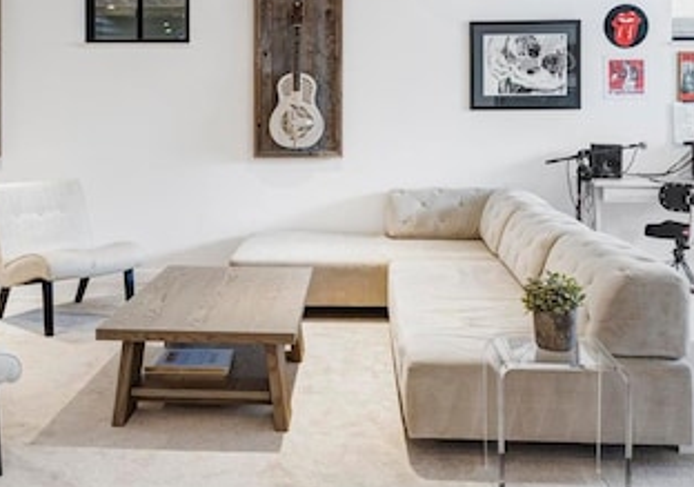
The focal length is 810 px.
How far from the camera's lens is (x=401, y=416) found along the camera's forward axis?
11.2ft

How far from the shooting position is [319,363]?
4090mm

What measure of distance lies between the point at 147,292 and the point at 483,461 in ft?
5.44

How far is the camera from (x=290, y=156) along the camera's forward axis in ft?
18.8

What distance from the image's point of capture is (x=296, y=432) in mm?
3219

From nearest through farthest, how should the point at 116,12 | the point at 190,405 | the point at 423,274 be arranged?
1. the point at 190,405
2. the point at 423,274
3. the point at 116,12

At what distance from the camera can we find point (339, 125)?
224 inches

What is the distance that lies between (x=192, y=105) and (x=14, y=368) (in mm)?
3218

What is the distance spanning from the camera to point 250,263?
489 centimetres

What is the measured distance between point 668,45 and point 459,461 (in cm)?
397

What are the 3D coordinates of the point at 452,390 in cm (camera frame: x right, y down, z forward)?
(36, 50, 295)

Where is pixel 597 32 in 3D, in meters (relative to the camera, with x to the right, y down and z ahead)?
(1.75, -1.49, 5.71)

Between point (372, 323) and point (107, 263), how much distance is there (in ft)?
5.26

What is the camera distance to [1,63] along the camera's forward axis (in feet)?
18.4

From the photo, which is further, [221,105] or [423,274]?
[221,105]

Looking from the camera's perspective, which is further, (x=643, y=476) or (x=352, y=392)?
(x=352, y=392)

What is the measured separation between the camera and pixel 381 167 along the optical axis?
19.0 ft

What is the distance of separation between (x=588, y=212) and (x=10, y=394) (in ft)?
12.8

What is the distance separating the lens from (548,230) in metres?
3.93

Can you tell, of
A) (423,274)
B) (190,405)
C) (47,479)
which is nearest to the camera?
(47,479)

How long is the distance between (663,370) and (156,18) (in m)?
4.16

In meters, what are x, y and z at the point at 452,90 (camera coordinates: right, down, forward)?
(0.74, -1.09, 5.72)

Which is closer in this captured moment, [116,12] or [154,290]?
[154,290]
